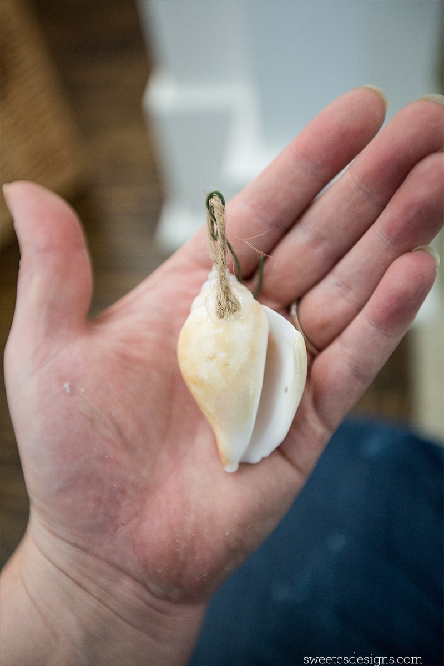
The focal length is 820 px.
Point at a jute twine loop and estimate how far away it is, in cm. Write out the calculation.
Pixel: (220, 257)
Edges: (213, 192), (227, 317)
Apparent size = √((227 - 213)² + (317 - 192)²) = 126 px
True size ≈ 3.9 cm
Distance from the camera = focal length × true size / apparent size = 820 × 3.9 / 126 = 25.4 cm
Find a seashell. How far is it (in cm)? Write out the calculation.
Pixel: (243, 373)
Edges: (213, 271), (261, 459)
Apparent size = √((261 - 213)² + (459 - 271)²) = 194 px
True size ≈ 6.1 cm
Distance from the camera = focal length × true size / apparent size = 820 × 6.1 / 194 = 25.8 cm
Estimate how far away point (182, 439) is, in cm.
27.3
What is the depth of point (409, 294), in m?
0.25
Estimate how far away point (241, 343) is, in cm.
25.3
